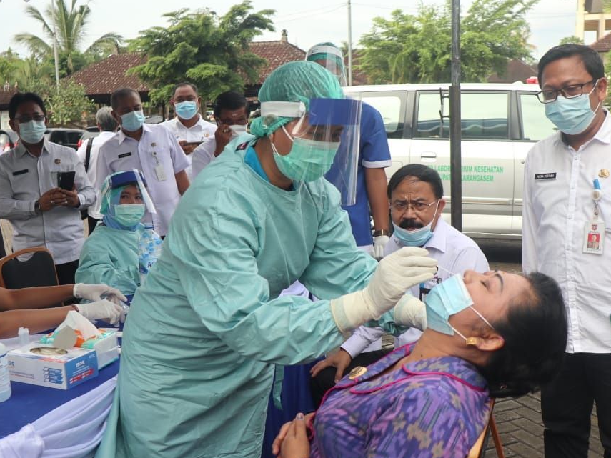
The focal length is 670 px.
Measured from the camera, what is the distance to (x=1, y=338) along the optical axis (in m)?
2.49

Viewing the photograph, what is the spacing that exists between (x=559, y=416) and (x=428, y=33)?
24.3 metres

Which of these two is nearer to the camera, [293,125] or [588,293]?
[293,125]

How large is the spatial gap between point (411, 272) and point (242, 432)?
2.73 feet

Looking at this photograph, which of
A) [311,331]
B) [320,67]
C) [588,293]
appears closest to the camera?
[311,331]

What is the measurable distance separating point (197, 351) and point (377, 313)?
0.55m

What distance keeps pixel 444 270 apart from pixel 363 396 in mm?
1415

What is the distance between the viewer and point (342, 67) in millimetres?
2926

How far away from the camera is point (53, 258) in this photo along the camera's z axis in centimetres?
427

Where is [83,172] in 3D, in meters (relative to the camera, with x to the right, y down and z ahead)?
(-1.61, -0.41, 4.90)

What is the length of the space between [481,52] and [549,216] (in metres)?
23.4

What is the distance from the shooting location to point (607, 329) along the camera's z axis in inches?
88.4

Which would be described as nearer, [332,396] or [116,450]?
[332,396]

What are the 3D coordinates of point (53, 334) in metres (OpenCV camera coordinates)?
(-0.89, 0.37, 2.37)

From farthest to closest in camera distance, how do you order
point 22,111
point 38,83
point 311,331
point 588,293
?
point 38,83
point 22,111
point 588,293
point 311,331

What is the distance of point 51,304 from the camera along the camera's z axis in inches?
118

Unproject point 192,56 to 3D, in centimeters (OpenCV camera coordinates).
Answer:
(-347, -529, 2081)

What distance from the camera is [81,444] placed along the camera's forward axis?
6.49 ft

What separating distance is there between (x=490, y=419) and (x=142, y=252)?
96.2 inches

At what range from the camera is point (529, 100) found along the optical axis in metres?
7.11

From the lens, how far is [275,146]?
182 centimetres

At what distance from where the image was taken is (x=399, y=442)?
1.37 meters

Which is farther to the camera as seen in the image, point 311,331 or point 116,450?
point 116,450
